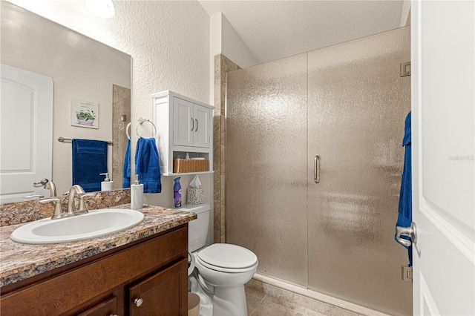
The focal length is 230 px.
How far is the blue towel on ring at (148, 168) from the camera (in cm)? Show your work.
Edge pixels: (146, 137), (148, 193)
Real size ≈ 36.8 cm
Size in pixels = √((148 − 146)² + (193 − 137)²) = 56 px
Depth = focal length × real size ÷ size in pixels = 230 × 36.8 ÷ 56 = 151.1 cm
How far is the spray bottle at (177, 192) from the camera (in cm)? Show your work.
Edge pixels: (177, 177), (177, 207)
Real size ≈ 24.2 cm
Size in pixels = 207 − 177 = 30 px
Depth = focal length × real size ÷ size in pixels = 230 × 24.2 ÷ 30 = 185.5 cm
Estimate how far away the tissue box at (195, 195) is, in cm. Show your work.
Edge pixels: (186, 196), (204, 196)
Real size ≈ 15.9 cm
Size in pixels = 204 − 186 = 18 px
Depth = focal length × real size ÷ size in pixels = 230 × 15.9 ÷ 18 = 203.2 cm
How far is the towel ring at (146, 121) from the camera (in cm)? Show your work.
Edge pixels: (135, 130), (156, 130)
Real size ≈ 14.6 cm
Size in pixels = 156 − 135 = 21 px
Depth = focal length × real size ÷ size in pixels = 230 × 14.6 ÷ 21 = 159.9 cm
